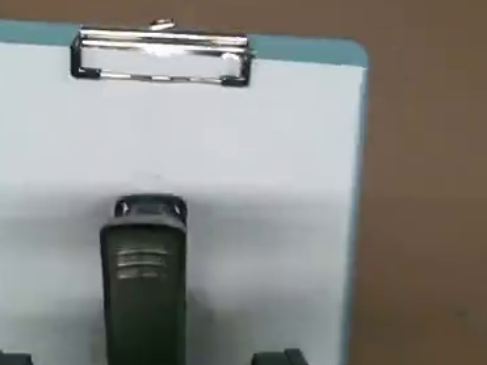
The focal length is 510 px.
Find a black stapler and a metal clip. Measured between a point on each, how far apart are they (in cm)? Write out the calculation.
Black stapler: pixel (146, 315), depth: about 20.7 cm
Metal clip: pixel (163, 55), depth: about 27.1 cm
Gap in the image plane: about 12.4 cm
Depth gap = 27.1 - 20.7 = 6.4 cm
Distance = sqrt(gap in the image plane^2 + depth gap^2) = sqrt(12.4^2 + 6.4^2) = 14.0 cm
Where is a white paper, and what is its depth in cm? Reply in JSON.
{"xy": [43, 143], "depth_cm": 27.5}
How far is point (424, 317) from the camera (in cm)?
28.6
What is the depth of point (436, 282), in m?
0.285
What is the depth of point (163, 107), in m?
0.274
